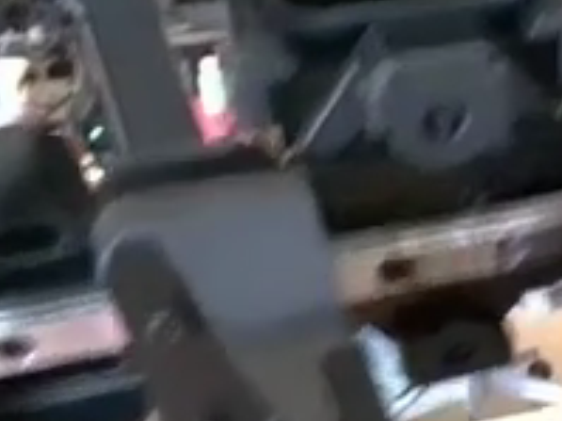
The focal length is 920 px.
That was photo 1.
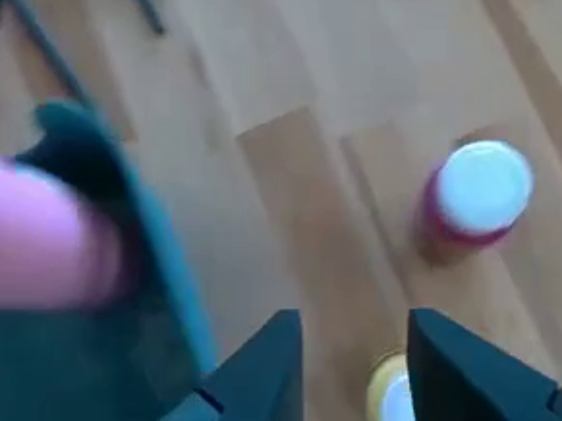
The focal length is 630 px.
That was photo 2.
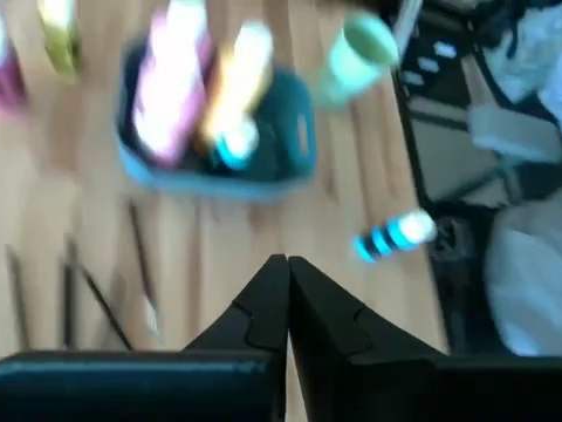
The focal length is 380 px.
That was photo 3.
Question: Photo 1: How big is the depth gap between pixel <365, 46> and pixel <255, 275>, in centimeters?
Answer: 2.2 cm

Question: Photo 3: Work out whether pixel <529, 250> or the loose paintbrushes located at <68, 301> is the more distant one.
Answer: Pixel <529, 250>

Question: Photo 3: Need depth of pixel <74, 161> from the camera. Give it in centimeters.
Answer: 37.1 cm

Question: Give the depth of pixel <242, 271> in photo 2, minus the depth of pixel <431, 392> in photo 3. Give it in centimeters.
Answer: 25.4 cm

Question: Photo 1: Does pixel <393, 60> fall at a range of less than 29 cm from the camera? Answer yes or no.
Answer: Yes

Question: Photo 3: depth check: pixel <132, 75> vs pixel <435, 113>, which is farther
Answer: Pixel <435, 113>

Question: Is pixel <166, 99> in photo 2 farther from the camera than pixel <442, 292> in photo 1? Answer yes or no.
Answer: Yes

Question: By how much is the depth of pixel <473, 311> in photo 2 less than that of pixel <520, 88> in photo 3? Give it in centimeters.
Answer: 186.6 cm

